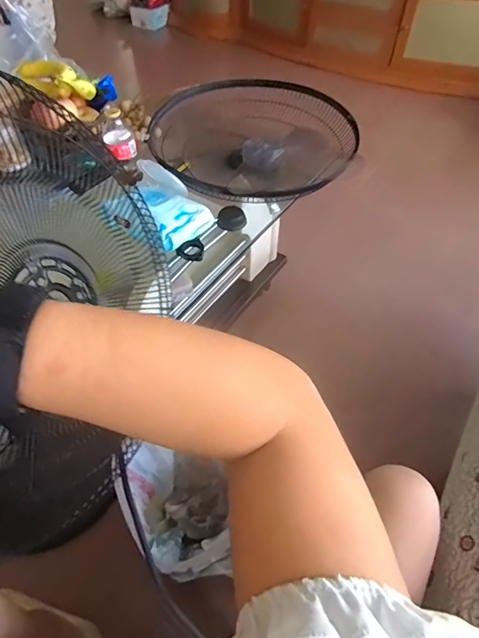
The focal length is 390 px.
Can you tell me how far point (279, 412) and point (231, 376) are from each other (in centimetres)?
2.9

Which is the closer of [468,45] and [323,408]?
[323,408]

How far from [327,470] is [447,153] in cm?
240.3

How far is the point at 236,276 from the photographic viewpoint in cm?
110.2

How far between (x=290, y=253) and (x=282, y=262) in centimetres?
55.4

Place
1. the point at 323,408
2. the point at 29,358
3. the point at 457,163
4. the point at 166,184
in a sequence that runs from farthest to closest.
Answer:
1. the point at 457,163
2. the point at 166,184
3. the point at 323,408
4. the point at 29,358

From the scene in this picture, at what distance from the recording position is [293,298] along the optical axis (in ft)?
5.618

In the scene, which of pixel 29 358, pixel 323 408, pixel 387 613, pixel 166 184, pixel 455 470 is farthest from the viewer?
pixel 166 184

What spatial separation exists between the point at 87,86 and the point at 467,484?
107.6 centimetres

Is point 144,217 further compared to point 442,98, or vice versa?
point 442,98

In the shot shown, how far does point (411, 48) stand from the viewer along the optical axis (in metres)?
2.175

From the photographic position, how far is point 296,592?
0.143 meters

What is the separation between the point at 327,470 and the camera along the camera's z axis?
17.8 centimetres

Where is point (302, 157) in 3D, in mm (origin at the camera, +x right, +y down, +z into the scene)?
(144, -368, 884)

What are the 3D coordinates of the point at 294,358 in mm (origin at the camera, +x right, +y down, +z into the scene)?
(224, 162, 1584)

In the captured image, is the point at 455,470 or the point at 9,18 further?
the point at 9,18

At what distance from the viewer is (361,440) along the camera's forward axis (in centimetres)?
130.3

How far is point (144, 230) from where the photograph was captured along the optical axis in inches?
27.21

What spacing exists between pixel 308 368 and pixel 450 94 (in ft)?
6.165

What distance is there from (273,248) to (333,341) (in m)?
0.553

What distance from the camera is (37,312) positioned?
0.588 feet

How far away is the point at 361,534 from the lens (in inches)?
6.57

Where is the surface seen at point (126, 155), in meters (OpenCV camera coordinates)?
(-0.226, -0.327, 0.778)
